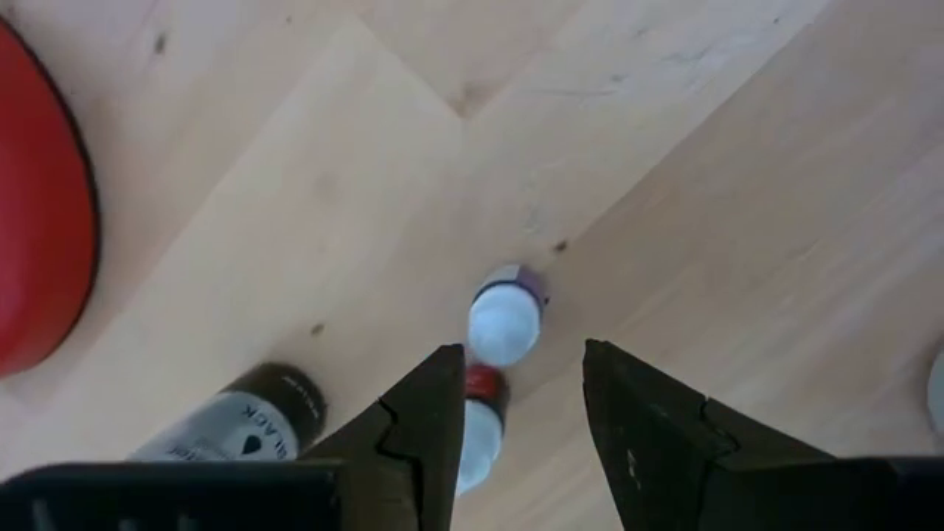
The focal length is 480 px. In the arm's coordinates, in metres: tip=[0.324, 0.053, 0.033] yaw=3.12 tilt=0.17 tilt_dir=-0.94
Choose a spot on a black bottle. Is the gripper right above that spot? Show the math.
Black bottle: pixel (236, 421)
Spot straight below the gripper: (521, 333)
Error right in the image: about -0.077 m
Error up in the image: about -0.027 m
Image right, in the arm's axes = (cos(yaw), sin(yaw)) = (cos(3.12), sin(3.12)) = (-1.000, 0.022)
Image up, in the arm's axes = (-sin(yaw), cos(yaw)) = (-0.022, -1.000)
Move = error right * image right + error up * image up = -0.077 * (-1.000, 0.022) + (-0.027) * (-0.022, -1.000) = (0.078, 0.025) m
New position = tip + move = (0.324, 0.053) + (0.078, 0.025) = (0.402, 0.078) m
Distance to move = sqrt(0.078^2 + 0.025^2) = 0.082 m
Lined up (within 0.02 m)? 0.082 >= 0.02, so no
